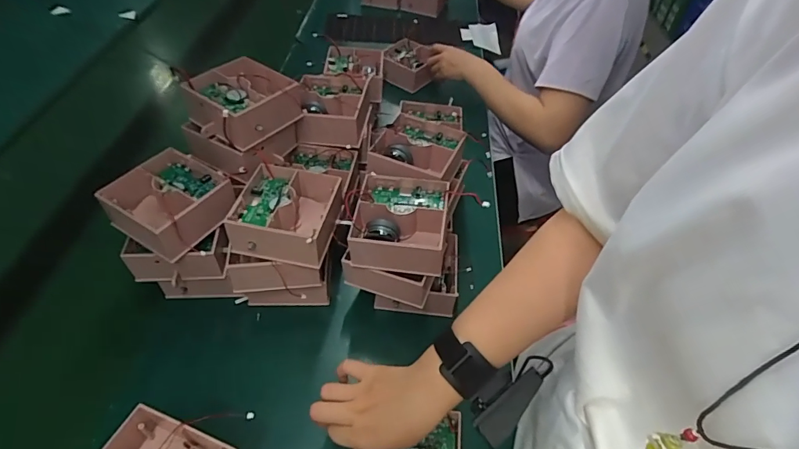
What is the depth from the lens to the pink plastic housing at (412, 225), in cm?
50.1
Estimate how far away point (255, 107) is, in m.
0.518
